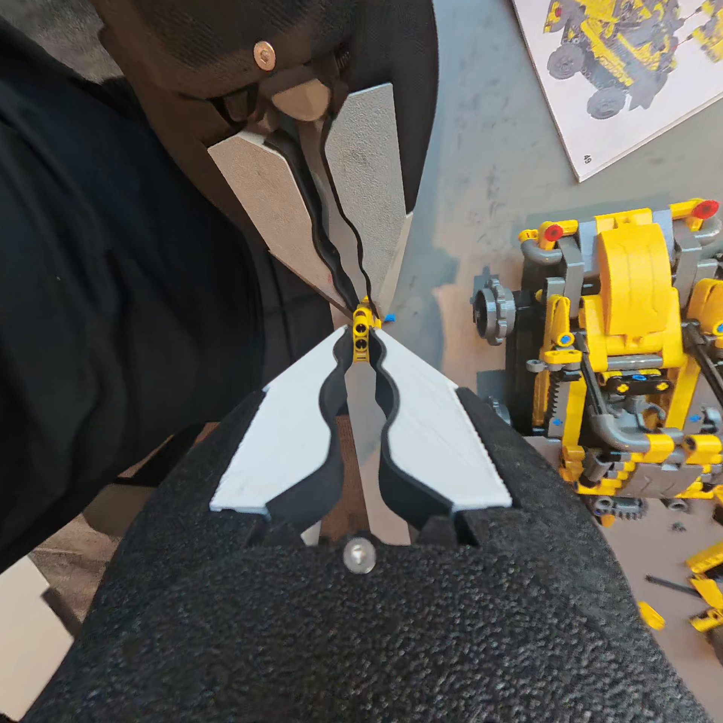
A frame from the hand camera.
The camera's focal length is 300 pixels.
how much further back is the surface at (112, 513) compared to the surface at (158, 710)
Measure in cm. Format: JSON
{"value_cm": 38.3}
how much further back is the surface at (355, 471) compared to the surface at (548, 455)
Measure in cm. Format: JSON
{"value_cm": 98.9}
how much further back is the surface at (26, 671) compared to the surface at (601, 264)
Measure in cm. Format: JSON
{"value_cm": 171.4}
